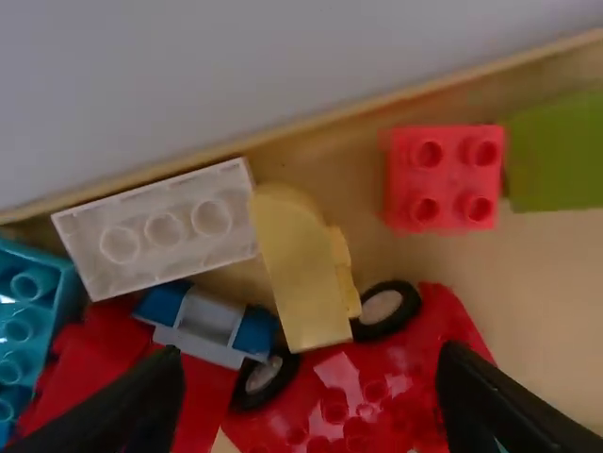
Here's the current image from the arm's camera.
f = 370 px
Compute the left/right, up/down and forward/back components of the move to the red block at (445, 177), in the hand frame. Round it.
That's 0.04 metres right, 0.04 metres up and 0.04 metres forward.
For alignment with the white block at (159, 227), how much vertical motion in the tool frame does the gripper need? Round it.
You need 0.02 metres up.
State the lateral offset of the white block at (159, 227) with respect to the gripper tips. Round it.
Approximately 0.05 metres left.
TCP to the yellow curved block at (299, 269), side/vertical/depth components? Round it.
Should be 0.00 metres left, 0.01 metres up and 0.02 metres forward.
Are my finger tips less than 0.2 metres off from the teal block at (29, 321)? (yes/no)
yes
Checking: how far is the white block at (159, 227) from my camera right now? Round it.
Close to 0.13 metres.
